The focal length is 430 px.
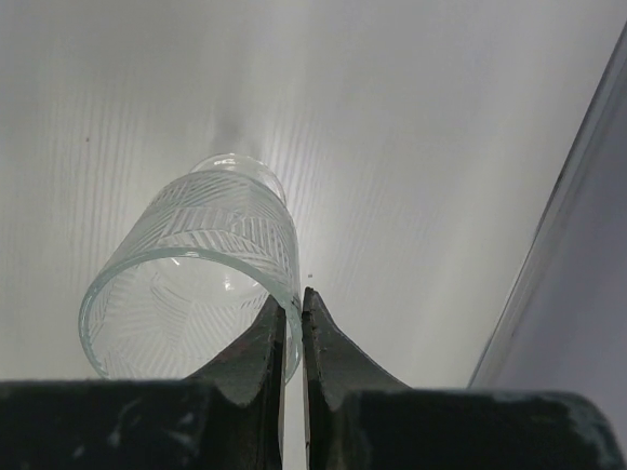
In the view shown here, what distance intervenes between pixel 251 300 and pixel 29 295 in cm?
18.5

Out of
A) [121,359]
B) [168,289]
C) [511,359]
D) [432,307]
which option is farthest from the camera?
[511,359]

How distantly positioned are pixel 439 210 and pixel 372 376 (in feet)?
0.83

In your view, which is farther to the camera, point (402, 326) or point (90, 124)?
point (402, 326)

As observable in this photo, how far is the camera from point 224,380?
0.242 feet

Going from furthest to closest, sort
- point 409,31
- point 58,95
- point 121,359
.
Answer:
point 409,31, point 58,95, point 121,359

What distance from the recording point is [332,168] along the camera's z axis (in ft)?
0.94

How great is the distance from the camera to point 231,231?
130 mm

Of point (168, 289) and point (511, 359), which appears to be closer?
point (168, 289)

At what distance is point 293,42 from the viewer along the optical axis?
9.98 inches

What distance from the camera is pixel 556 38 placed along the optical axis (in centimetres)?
28.4

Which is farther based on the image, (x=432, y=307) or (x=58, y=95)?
(x=432, y=307)

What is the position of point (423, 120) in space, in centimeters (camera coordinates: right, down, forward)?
(7.4, -7.7, 28.6)

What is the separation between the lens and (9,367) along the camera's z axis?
29.1cm

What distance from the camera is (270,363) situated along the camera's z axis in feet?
0.28

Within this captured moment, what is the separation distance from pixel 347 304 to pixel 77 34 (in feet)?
0.81

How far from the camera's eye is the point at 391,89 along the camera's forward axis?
0.901ft

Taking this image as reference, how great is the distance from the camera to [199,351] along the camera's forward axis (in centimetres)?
16.6

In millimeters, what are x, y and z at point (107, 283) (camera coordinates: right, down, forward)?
(-63, 15, 127)

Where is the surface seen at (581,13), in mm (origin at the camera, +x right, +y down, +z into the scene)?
(176, -146, 281)

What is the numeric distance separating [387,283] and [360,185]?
83mm

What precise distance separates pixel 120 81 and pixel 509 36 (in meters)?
0.24

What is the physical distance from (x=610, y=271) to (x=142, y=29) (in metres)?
0.37
